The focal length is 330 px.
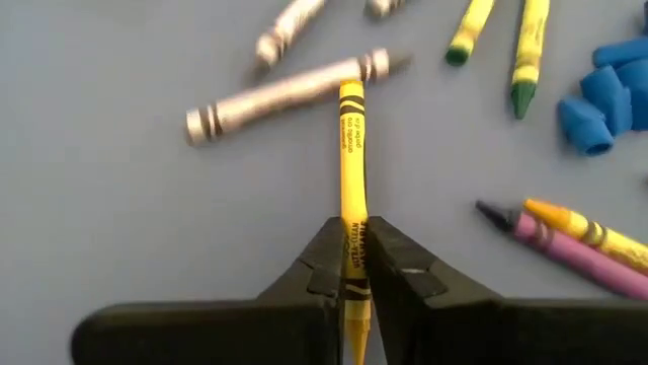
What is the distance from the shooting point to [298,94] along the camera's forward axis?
122 mm

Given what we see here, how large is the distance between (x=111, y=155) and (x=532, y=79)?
0.517 feet

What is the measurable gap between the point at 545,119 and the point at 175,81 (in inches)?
5.65

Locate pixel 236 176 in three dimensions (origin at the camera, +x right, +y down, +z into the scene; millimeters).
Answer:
(-30, -2, 119)

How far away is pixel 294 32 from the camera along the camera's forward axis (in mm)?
131

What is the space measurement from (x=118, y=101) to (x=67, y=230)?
2.02 inches

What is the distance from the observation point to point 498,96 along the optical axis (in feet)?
0.41

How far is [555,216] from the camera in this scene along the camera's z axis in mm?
107

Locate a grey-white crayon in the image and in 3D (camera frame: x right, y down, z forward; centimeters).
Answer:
[273,96], at (-1.7, -3.1, 12.0)

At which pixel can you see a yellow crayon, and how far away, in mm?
(351, 152), 110 mm

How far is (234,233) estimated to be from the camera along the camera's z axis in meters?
0.11

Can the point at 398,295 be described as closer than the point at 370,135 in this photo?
Yes

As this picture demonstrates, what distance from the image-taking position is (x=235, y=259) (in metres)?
0.11

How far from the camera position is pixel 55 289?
4.28 inches

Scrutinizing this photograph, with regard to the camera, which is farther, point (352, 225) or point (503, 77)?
point (503, 77)

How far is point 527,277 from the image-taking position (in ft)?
0.35

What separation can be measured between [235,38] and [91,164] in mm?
74

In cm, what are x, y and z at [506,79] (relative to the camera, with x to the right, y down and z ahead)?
(7.3, -4.0, 12.8)
